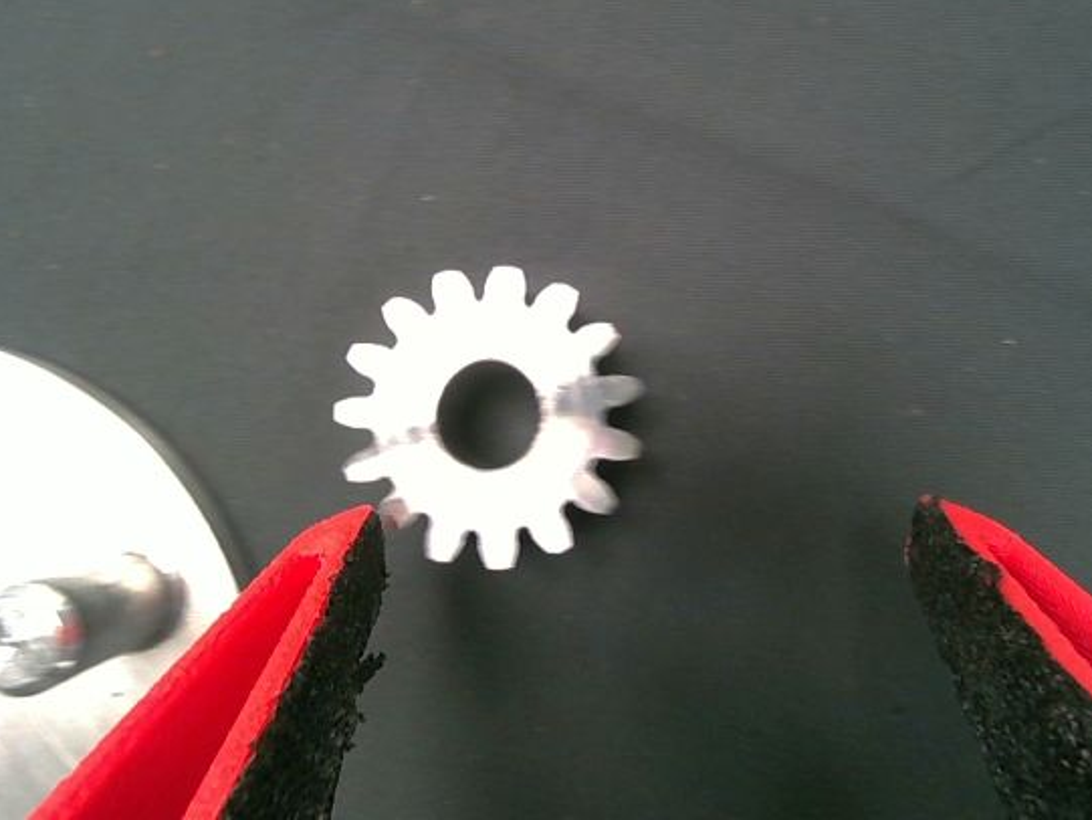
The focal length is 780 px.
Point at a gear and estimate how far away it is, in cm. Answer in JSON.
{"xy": [473, 330], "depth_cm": 10.7}
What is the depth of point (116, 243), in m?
0.133
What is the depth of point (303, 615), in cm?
7.7
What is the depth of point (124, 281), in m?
0.133
